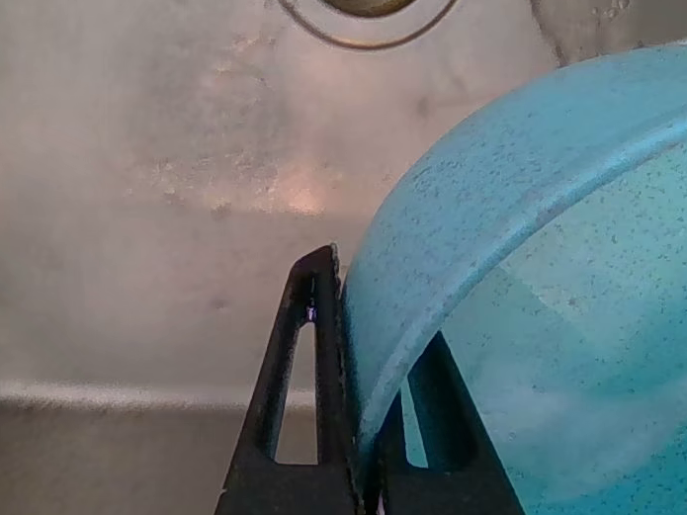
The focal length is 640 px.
<question>Is the surface at (x=177, y=18) nearer than 70 centimetres to the camera or not?
A) No
B) Yes</question>
<answer>B</answer>
<question>19 centimetres: is the surface at (x=198, y=163) farther than that from the camera?
A) No
B) Yes</question>
<answer>B</answer>
<question>Measure the surface at (x=505, y=382) to the surface at (x=198, y=163), straight line.
A) 22.6 centimetres
B) 60.1 centimetres
C) 13.9 centimetres
D) 36.9 centimetres</question>
<answer>A</answer>
<question>Give the 3D distance separating the surface at (x=29, y=211) and the surface at (x=298, y=78).
A) 16.1 centimetres
B) 86.6 centimetres
C) 28.2 centimetres
D) 49.4 centimetres</question>
<answer>A</answer>
<question>Give me the depth of the surface at (x=110, y=434).
A) 66.0 centimetres
B) 17.9 centimetres
C) 9.3 centimetres
D) 34.4 centimetres</question>
<answer>D</answer>
<question>How far from the camera would you say the surface at (x=298, y=78) is?
A) 35.3 centimetres
B) 21.8 centimetres</question>
<answer>A</answer>
<question>How far does the camera sit from the surface at (x=29, y=211)?
A) 89.7 centimetres
B) 33.1 centimetres
C) 54.5 centimetres
D) 20.1 centimetres</question>
<answer>B</answer>
<question>Estimate the distance that separates the surface at (x=177, y=18) and the surface at (x=110, y=434).
A) 43.5 centimetres
B) 83.7 centimetres
C) 22.6 centimetres</question>
<answer>C</answer>
